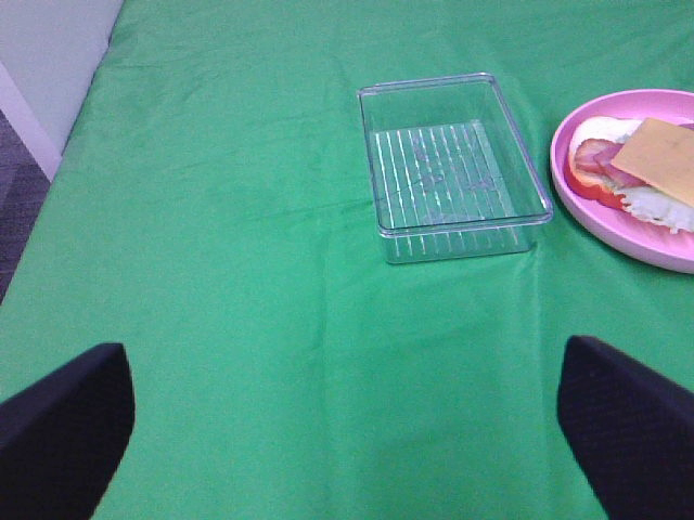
Prompt: Estimate how far from the lens pixel <424, 399> is. In centimetres, please.
Response: 36.9 cm.

Prompt: Range to pixel <342, 145> (centimetres)?
Response: 53.8 cm.

Prompt: Now determine: pixel <117, 309> or pixel <290, 472>, which is farther from the camera?
Response: Pixel <117, 309>.

Prompt: Which is nearer to us in this shot, pixel <305, 157> or pixel <320, 490>?
Response: Pixel <320, 490>.

Prompt: Can you estimate how far pixel <342, 145> is from pixel <290, 472> (centimetres)?
Response: 31.2 cm.

